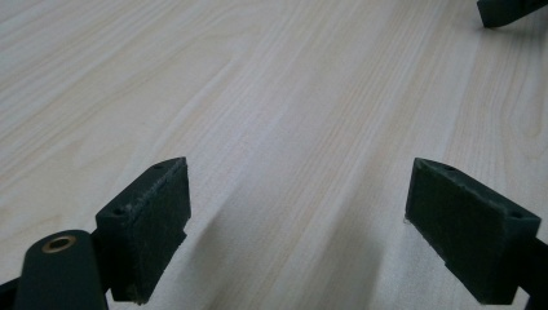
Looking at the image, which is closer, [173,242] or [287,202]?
[173,242]

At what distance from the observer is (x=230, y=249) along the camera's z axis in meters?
0.109

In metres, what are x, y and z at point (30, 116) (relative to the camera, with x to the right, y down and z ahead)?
(-0.119, -0.019, 0.137)

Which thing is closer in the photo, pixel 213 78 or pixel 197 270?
pixel 197 270

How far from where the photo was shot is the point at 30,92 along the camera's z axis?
0.144 m

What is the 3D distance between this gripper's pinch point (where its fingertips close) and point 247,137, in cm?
3.5

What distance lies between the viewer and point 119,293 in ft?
0.218

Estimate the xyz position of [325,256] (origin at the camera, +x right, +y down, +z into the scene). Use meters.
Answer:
(0.020, 0.040, 0.109)

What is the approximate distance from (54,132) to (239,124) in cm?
8.8

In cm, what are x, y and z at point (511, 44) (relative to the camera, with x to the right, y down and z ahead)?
(15.2, -7.0, 17.7)

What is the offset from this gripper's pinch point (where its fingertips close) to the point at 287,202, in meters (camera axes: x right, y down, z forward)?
(-0.004, 0.014, 0.007)

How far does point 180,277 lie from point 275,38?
0.141 metres

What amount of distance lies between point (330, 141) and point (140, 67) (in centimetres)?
11.2

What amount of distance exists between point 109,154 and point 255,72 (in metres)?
0.085

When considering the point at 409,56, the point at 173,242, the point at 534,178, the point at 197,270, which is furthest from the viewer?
the point at 409,56

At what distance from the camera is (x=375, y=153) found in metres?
0.133

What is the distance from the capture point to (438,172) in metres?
0.081

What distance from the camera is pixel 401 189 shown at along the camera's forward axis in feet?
0.409

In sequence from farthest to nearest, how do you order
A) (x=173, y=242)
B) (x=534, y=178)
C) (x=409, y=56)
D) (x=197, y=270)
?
(x=409, y=56)
(x=534, y=178)
(x=197, y=270)
(x=173, y=242)

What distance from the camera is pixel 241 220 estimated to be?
115mm

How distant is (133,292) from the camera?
6.7 centimetres

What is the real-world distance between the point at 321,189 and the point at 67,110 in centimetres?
13.1

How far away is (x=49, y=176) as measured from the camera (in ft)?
0.399

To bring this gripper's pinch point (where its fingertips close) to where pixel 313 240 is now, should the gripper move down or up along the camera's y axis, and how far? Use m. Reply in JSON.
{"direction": "down", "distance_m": 0.028}

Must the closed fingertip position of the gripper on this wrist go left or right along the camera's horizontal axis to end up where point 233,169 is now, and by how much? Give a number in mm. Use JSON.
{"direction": "left", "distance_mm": 28}

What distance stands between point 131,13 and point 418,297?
0.716 feet

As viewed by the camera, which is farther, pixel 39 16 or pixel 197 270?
pixel 39 16
